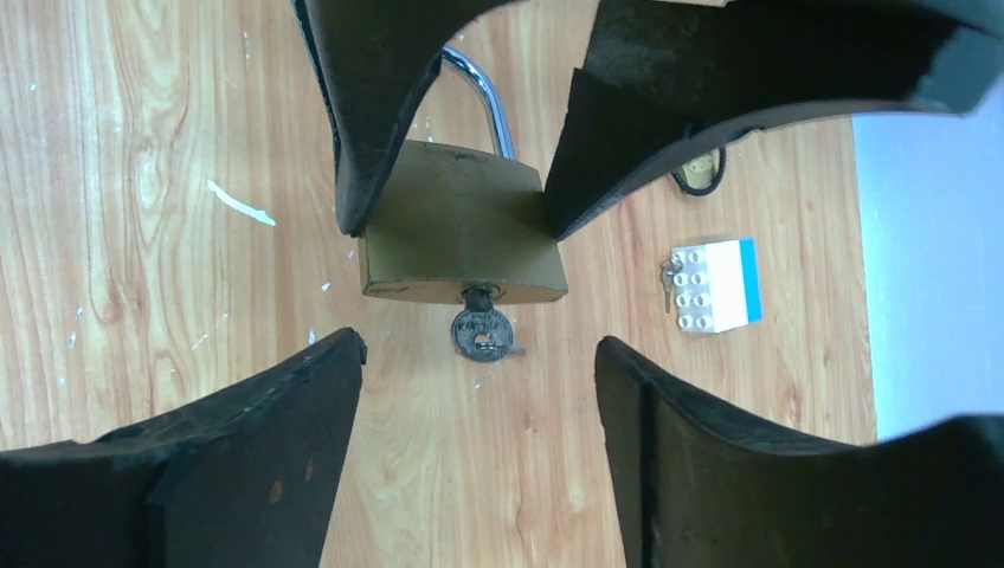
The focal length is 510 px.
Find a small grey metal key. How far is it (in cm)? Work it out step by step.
Pixel: (481, 333)
Edges: (462, 294), (496, 362)
Apparent span = sqrt((496 - 462)**2 + (362 - 294)**2) = 76 px
Real span ~ 2.3 cm
Distance = focal length * real span / apparent span = 510 * 2.3 / 76 = 15.4 cm
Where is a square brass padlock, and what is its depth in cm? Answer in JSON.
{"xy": [462, 237], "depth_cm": 15.1}
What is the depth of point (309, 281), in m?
0.25
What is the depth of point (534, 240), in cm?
16.6
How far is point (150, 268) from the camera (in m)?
0.22
